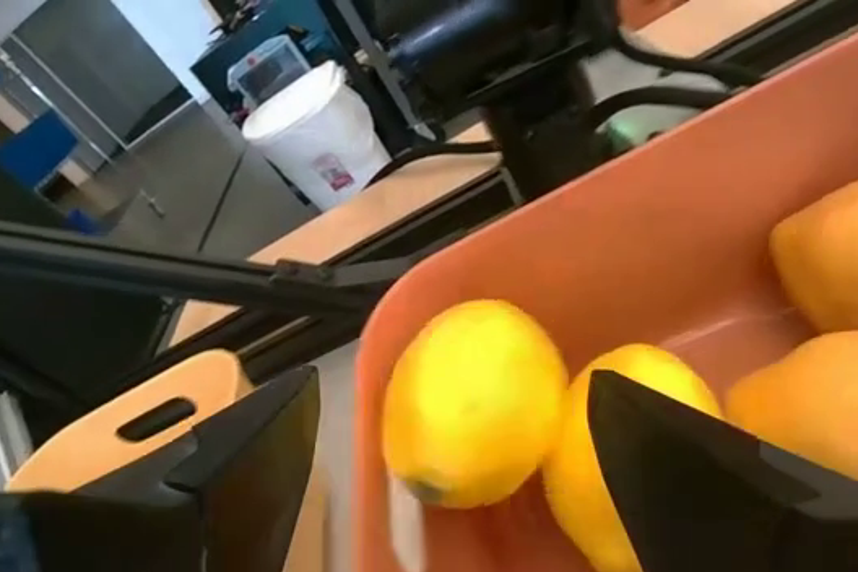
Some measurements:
Q: How far from the yellow fruit seen at [472, 407] is the tray seen at [569, 212]? Round it.
A: About 8 cm.
Q: How wide is the yellow fruit, for grasping purposes? Round it.
A: About 6 cm.
Q: What's the range from the camera to the tray? Round it.
A: About 17 cm.
Q: Please report the distance between the lens and the yellow fruit. Round it.
A: About 14 cm.
